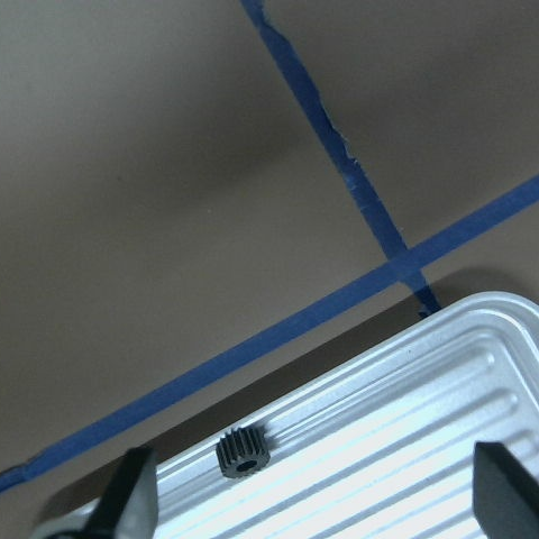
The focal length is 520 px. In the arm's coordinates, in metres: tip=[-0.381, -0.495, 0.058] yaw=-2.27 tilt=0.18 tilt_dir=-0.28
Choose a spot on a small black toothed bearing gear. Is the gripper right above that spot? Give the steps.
Small black toothed bearing gear: at (241, 449)
Spot straight below the gripper: (312, 406)
Gap right in the picture ~ -0.030 m
Gap up in the picture ~ -0.013 m
Picture right, in the arm's axes = (cos(yaw), sin(yaw)) = (cos(-2.27), sin(-2.27)) = (-0.644, -0.765)
Picture up, in the arm's axes = (-sin(yaw), cos(yaw)) = (0.765, -0.644)
Move = gap right * picture right + gap up * picture up = -0.030 * (-0.644, -0.765) + (-0.013) * (0.765, -0.644) = (0.009, 0.031) m
New position = tip + move = (-0.381, -0.495) + (0.009, 0.031) = (-0.372, -0.464) m
Length of the move = sqrt(0.009**2 + 0.031**2) = 0.032 m
Lined up (within 0.02 m)? 0.032 >= 0.02, so no
